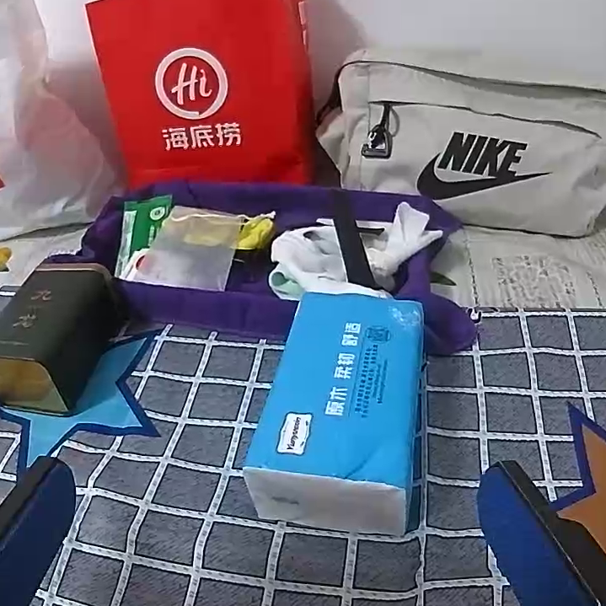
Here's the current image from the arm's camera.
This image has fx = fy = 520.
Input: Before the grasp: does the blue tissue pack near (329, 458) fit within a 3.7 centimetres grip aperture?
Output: No
